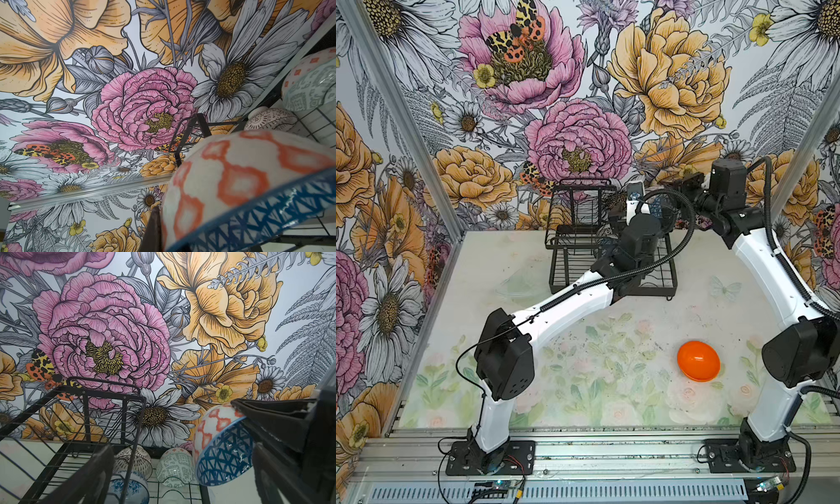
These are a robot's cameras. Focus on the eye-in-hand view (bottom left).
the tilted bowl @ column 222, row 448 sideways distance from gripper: Right by 6 centimeters
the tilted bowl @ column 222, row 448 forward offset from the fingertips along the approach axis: 8 centimeters
